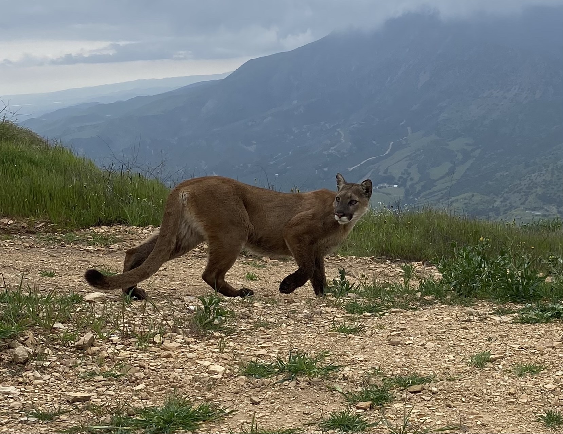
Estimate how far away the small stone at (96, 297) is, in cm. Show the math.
Edge pixels: (84, 297), (106, 296)
True span ~ 19.9 cm
Span in pixels = sqrt((106 - 84)**2 + (297 - 296)**2) = 22 px
Focal length ~ 590 px
Distance from the camera = focal length * true span / span in pixels = 590 * 19.9 / 22 = 533.7 cm
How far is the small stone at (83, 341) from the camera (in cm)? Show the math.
Edge pixels: (76, 348), (94, 335)
True span ~ 14.8 cm
Span in pixels = sqrt((94 - 76)**2 + (348 - 335)**2) = 22 px
Distance from the camera = focal length * true span / span in pixels = 590 * 14.8 / 22 = 396.9 cm
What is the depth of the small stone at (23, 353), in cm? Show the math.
Edge pixels: (11, 353), (32, 353)
True span ~ 13.0 cm
Span in pixels = 32 - 11 = 21 px
Distance from the camera = focal length * true span / span in pixels = 590 * 13.0 / 21 = 365.2 cm
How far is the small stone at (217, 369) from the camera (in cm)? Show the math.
Edge pixels: (207, 369), (225, 370)
True span ~ 11.5 cm
Span in pixels = sqrt((225 - 207)**2 + (370 - 369)**2) = 18 px
Distance from the camera = focal length * true span / span in pixels = 590 * 11.5 / 18 = 376.9 cm
